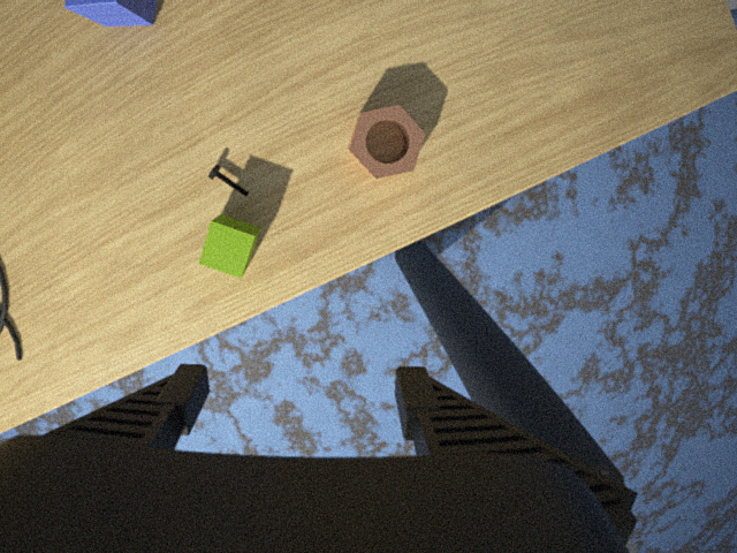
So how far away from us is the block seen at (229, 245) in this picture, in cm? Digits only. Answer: 26.2
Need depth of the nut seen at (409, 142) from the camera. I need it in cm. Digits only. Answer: 26.1
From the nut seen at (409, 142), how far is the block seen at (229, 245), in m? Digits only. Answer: 0.118
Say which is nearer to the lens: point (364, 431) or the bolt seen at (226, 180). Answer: bolt seen at (226, 180)
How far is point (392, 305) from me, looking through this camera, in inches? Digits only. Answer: 50.2
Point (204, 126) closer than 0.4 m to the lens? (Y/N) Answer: Y
